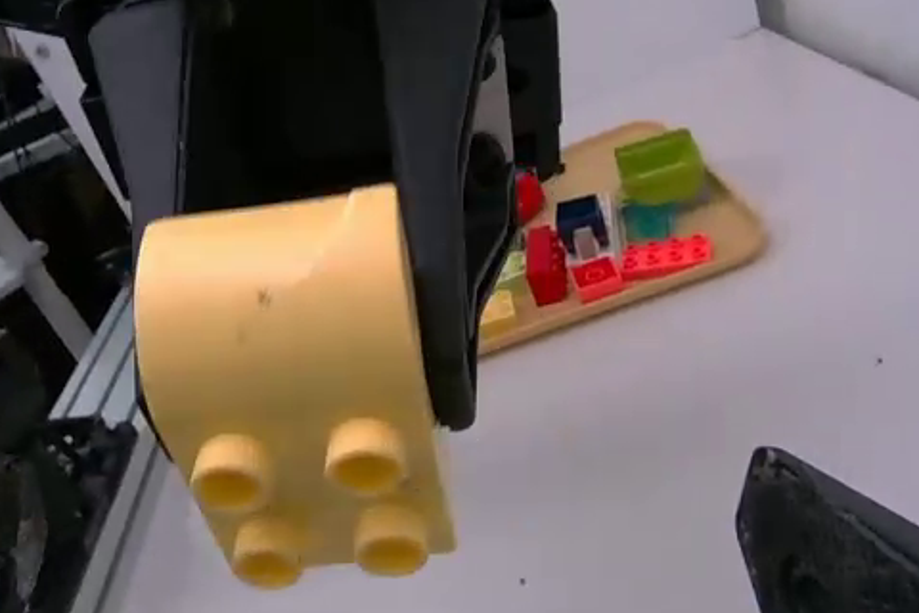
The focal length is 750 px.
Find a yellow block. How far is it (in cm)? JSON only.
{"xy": [280, 359], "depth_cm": 8.4}
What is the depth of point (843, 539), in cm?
7.3
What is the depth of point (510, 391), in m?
0.511
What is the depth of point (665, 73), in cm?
84.9
